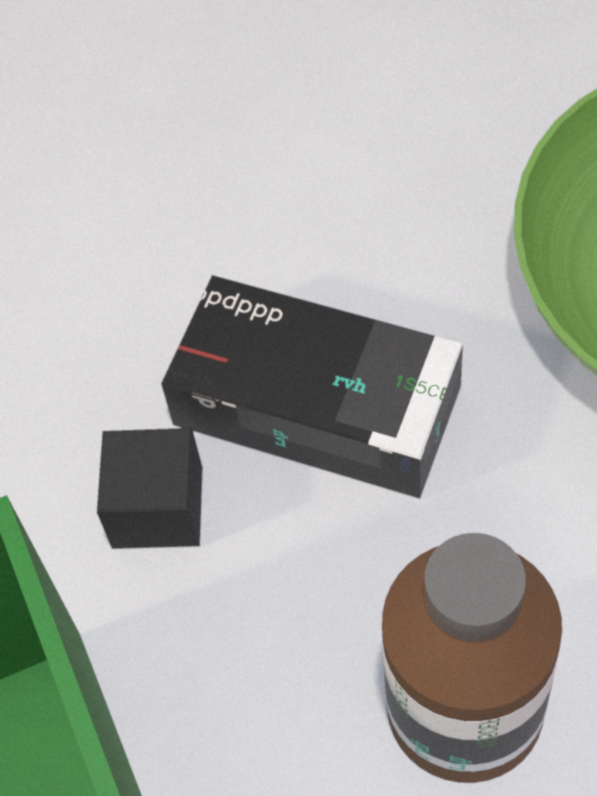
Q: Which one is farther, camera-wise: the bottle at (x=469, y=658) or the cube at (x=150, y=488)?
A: cube
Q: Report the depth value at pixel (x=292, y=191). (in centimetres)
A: 68.5
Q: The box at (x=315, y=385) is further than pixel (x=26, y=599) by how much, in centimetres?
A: 12.8
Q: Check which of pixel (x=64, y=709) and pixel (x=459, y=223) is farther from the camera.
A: pixel (x=459, y=223)
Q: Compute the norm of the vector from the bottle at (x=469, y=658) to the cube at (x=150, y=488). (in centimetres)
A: 15.8
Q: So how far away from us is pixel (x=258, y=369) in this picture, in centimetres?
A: 59.9
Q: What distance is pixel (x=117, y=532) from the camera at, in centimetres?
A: 59.1
